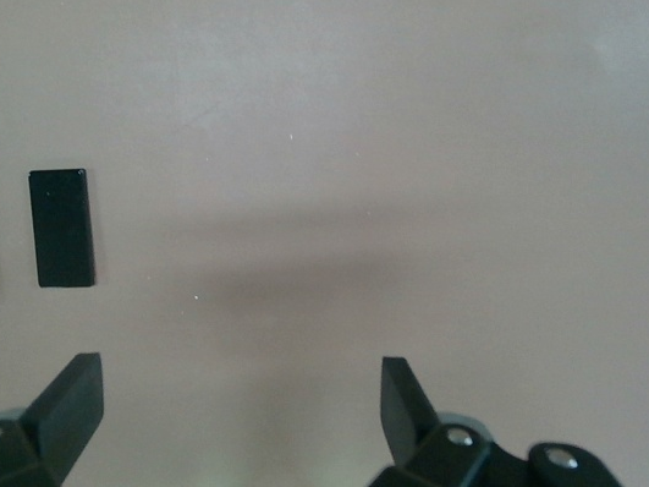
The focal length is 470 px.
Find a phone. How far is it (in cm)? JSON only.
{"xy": [59, 190], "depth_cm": 61.3}
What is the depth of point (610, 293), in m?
0.654
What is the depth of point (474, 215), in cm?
63.5
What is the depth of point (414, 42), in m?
0.602
